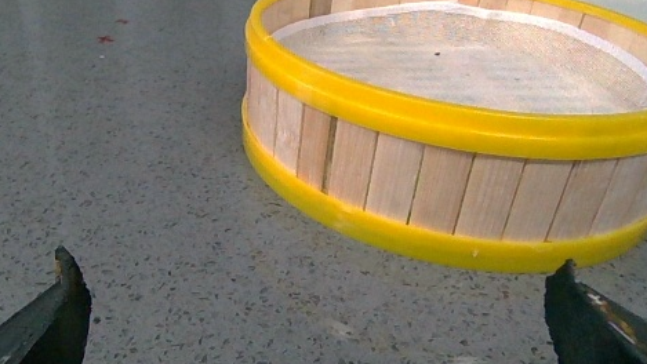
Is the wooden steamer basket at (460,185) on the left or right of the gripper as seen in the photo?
right
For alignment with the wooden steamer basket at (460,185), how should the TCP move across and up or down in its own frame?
0.064 m to the right / 0.035 m down
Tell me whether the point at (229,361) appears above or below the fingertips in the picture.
below
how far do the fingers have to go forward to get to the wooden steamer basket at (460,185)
0.096 m
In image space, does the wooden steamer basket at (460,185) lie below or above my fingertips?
above
